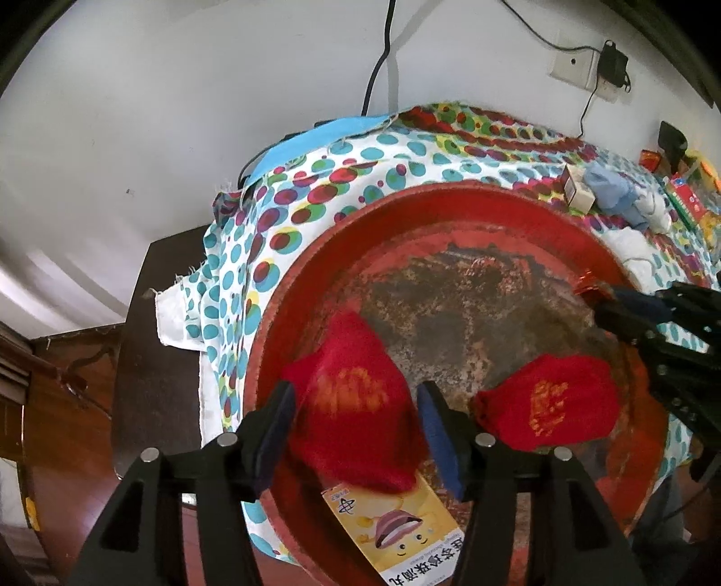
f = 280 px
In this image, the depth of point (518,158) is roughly 0.275 m.
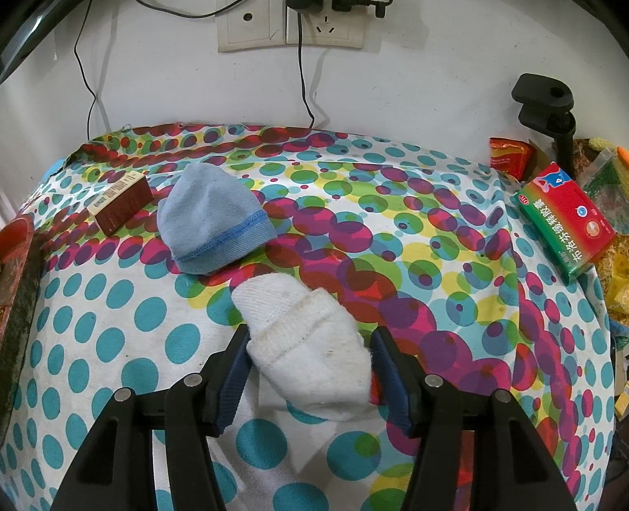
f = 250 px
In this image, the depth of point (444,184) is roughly 0.224 m.
